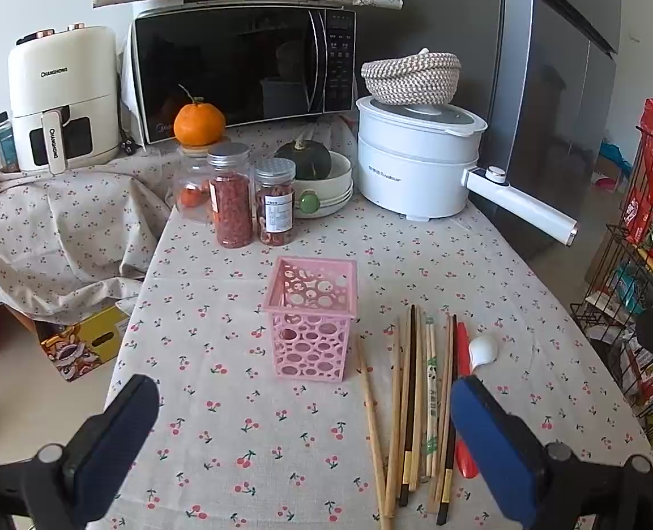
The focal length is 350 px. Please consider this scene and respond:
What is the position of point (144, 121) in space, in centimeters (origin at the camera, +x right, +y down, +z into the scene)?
(-31.6, -25.9, 51.7)

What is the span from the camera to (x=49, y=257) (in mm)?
512

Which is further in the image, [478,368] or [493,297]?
[493,297]

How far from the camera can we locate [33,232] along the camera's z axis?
0.478 metres

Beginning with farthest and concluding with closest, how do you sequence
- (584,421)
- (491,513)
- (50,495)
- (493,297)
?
1. (493,297)
2. (584,421)
3. (491,513)
4. (50,495)

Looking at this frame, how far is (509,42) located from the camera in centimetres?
51.0

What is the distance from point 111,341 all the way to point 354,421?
2.027 ft

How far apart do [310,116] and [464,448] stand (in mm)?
724

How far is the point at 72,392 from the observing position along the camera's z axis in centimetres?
58.7

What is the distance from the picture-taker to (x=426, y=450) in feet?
0.879

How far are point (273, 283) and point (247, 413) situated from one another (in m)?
0.126

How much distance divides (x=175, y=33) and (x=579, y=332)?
2.559 feet

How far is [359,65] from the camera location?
0.868 metres

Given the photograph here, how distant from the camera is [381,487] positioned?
0.792 feet

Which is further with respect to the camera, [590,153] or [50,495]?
[590,153]

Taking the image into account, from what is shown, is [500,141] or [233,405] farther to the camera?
[500,141]

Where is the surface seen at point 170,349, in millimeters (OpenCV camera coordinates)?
(-172, 93, 351)

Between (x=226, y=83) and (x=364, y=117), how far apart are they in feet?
0.864

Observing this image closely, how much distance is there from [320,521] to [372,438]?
89 millimetres

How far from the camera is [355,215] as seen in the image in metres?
0.597

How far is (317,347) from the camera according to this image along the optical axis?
302 mm

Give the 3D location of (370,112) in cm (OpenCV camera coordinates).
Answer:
(7.3, -24.5, 52.2)

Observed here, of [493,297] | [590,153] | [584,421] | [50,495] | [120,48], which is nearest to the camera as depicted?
[50,495]
